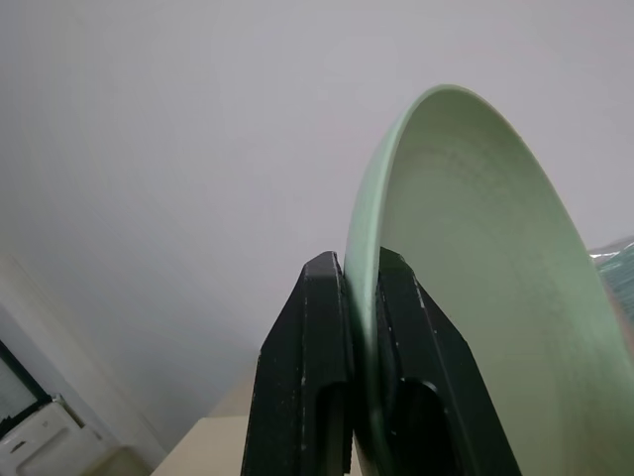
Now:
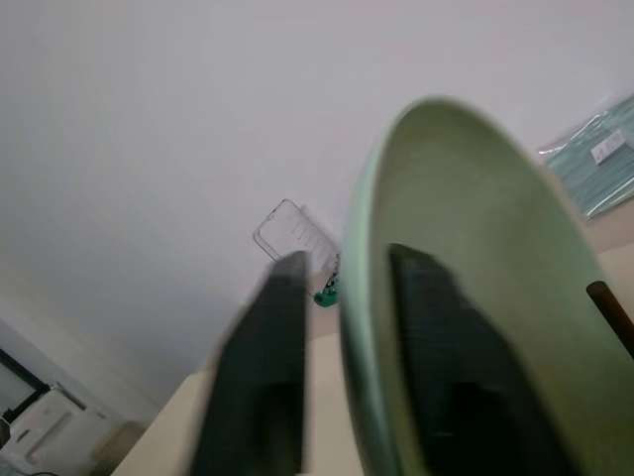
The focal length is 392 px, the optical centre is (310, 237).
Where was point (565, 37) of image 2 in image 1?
[628, 152]
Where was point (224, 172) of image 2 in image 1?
[266, 221]
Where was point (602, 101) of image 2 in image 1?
out of view
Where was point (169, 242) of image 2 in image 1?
[200, 278]
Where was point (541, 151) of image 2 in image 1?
[591, 253]
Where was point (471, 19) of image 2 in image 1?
[535, 123]
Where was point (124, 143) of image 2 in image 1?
[173, 180]
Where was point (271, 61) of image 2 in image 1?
[332, 130]
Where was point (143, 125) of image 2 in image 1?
[194, 166]
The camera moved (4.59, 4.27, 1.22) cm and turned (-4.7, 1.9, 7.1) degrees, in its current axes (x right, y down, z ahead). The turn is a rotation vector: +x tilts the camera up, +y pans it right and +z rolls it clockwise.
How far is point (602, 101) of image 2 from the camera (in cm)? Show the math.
Same point in image 1: out of view, so can't triangulate
Estimated depth ≈ 41.8 cm
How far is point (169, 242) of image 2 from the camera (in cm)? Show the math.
Same point in image 1: (200, 278)
Lens distortion: small
Corrected for the turn = (200, 278) rotated by (4.7, -1.9, -7.1) degrees = (191, 260)
Parallax in x = 191 − 169 = 22 px
Pixels from centre = 191 − 310 = -119 px
Depth = (focal length × move right − pixels from centre × move ahead) ÷ parallax = (392 × 4.59 − (-119) × 1.22) ÷ 22 = (1799.28 − (-145.18)) ÷ 22 = 1944.46 ÷ 22 = 88.4 cm
